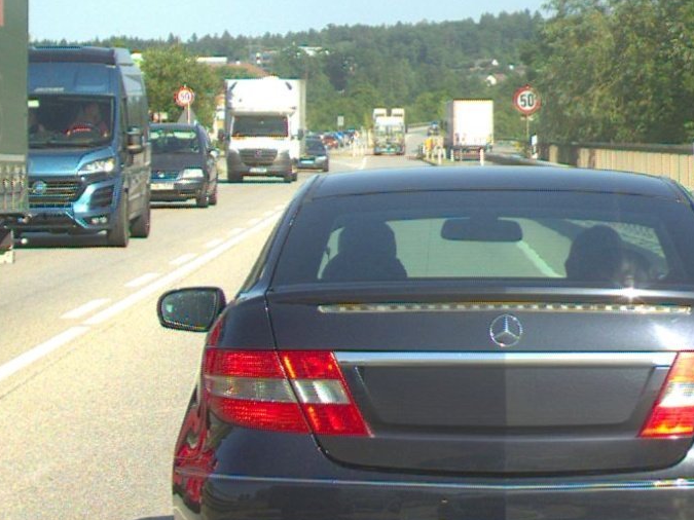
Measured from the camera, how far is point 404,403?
27.0 ft

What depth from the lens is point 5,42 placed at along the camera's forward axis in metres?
26.4

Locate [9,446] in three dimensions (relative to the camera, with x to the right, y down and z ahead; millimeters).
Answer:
(-1583, 870, 16643)

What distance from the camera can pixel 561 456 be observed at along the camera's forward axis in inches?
327

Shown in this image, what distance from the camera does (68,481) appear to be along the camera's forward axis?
49.4ft

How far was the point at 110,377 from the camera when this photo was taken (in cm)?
2114

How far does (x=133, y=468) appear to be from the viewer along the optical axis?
15.6 m

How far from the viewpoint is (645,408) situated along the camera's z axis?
8.14 m

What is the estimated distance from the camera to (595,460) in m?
8.02

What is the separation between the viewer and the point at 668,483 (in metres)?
8.20

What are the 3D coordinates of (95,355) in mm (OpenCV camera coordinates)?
(-1657, 623, 23286)

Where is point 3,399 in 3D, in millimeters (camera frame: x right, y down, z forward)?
(-1887, 761, 19443)
